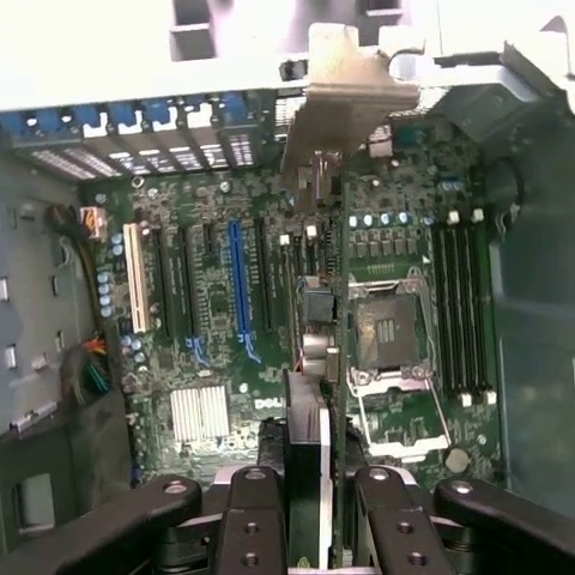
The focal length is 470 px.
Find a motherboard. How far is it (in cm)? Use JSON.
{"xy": [210, 260], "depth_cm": 38.3}
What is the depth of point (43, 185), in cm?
32.0
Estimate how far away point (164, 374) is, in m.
0.385
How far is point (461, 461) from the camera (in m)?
0.390
